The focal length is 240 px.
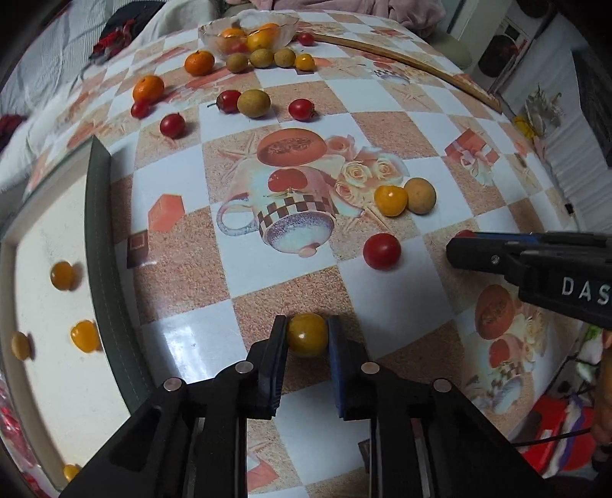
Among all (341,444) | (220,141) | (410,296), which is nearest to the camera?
(341,444)

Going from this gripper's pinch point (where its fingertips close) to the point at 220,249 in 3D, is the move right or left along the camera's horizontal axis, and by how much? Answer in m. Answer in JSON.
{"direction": "left", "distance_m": 0.053}

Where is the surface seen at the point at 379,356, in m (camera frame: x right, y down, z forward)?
(0.041, 0.055, 0.126)

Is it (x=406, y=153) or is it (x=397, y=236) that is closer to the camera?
(x=397, y=236)

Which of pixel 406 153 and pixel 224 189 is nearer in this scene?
pixel 224 189

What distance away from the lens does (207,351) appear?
0.389 ft

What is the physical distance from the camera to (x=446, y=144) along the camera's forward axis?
0.18m

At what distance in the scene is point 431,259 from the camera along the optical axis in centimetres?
14.6

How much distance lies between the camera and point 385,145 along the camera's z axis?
172mm

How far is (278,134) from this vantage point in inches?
6.53

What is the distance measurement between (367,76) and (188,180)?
229mm

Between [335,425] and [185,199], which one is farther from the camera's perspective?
[185,199]

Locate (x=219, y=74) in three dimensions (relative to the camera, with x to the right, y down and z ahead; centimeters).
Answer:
(-10.1, -21.3, 19.2)

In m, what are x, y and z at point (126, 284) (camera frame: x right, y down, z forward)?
(-0.122, 0.015, 0.123)

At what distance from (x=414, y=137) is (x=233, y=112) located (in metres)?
0.17

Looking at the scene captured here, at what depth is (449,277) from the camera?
14.3 cm

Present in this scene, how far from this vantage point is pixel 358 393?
2.68 inches

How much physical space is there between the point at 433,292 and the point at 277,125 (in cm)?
17.3

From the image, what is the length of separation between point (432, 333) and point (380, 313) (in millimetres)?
39

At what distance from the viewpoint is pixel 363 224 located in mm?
149

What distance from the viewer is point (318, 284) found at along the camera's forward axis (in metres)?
0.14

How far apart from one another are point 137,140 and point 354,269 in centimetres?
22.6

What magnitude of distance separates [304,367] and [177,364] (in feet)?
0.25

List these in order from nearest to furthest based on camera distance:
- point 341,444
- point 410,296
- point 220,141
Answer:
point 341,444, point 410,296, point 220,141

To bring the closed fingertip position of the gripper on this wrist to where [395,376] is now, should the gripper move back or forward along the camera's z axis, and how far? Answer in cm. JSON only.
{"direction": "back", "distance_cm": 6.0}

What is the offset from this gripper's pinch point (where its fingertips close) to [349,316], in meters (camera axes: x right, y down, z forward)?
(0.024, -0.003, 0.001)

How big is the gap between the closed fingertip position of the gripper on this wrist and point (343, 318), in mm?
21
